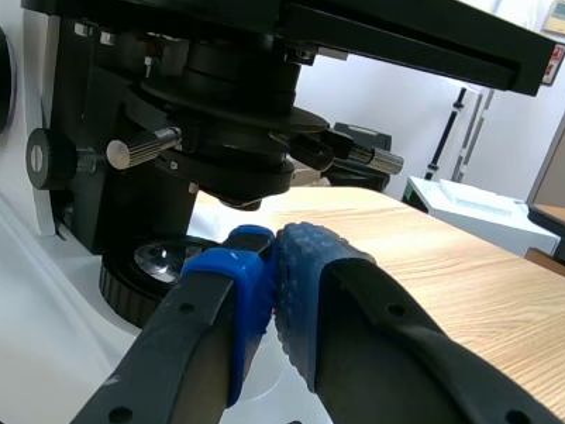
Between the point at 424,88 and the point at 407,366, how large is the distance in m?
2.684

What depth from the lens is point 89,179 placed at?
205 mm

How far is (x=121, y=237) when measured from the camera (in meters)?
0.214

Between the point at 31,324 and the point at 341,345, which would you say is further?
the point at 31,324

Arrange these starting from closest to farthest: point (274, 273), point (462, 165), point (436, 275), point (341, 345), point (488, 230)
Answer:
1. point (341, 345)
2. point (274, 273)
3. point (436, 275)
4. point (488, 230)
5. point (462, 165)

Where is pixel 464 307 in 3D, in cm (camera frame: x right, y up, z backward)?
(14.9, -8.0, -46.7)

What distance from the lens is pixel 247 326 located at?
0.106m

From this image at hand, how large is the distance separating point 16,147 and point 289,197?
437mm

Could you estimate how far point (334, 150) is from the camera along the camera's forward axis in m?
0.188

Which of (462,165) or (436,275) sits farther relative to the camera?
(462,165)

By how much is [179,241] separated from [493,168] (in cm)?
304.9

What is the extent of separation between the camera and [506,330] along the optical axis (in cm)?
44.5

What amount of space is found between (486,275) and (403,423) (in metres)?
0.519

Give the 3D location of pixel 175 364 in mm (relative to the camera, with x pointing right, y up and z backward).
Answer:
(-15, -22, -76)

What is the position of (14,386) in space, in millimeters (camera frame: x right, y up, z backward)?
(-92, -60, -178)

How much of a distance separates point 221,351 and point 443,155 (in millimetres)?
2919

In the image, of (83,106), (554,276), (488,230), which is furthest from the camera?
(488,230)

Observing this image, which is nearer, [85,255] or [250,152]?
[250,152]

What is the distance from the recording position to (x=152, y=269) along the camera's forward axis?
0.185 m

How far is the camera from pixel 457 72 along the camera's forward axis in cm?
15.1

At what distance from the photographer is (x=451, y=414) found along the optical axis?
0.071 metres

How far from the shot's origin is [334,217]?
61.8 cm

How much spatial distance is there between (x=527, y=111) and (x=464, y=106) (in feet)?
1.311
